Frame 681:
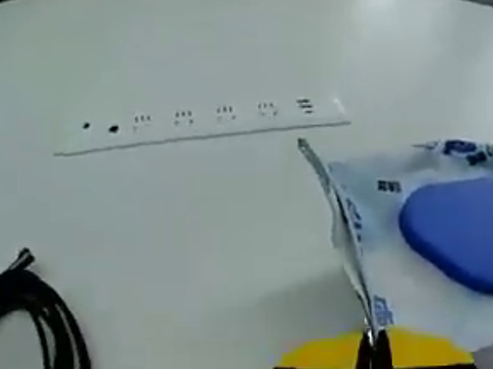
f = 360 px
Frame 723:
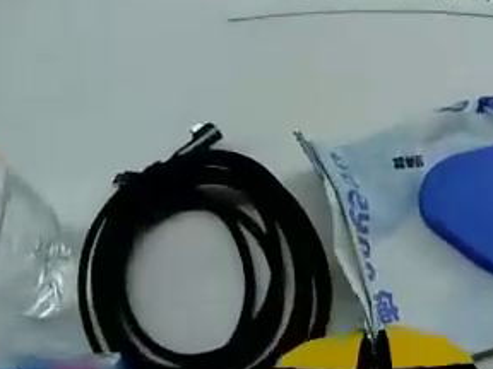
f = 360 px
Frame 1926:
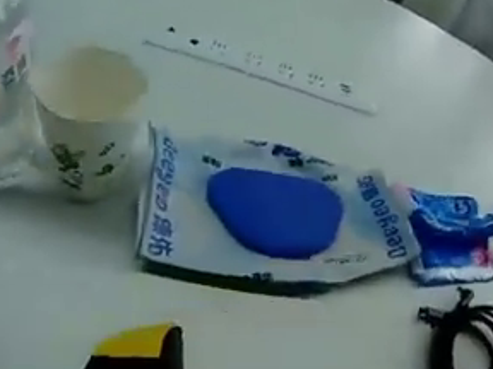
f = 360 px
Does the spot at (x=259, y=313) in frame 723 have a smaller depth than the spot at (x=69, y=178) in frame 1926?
Yes
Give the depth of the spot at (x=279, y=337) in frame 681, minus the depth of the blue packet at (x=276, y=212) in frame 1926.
-6.6 cm
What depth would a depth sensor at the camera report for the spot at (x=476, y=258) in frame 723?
12.6 cm
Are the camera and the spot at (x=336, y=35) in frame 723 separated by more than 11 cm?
Yes
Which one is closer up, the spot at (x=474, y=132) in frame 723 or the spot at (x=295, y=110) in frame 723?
The spot at (x=474, y=132) in frame 723
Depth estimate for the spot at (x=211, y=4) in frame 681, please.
57.9 cm
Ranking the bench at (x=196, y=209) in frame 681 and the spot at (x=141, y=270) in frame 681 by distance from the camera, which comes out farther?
The bench at (x=196, y=209) in frame 681
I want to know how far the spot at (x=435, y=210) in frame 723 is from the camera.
13.8 cm
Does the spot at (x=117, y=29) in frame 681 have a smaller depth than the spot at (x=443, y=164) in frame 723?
No
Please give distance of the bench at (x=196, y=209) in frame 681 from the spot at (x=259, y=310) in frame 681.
9.1 cm
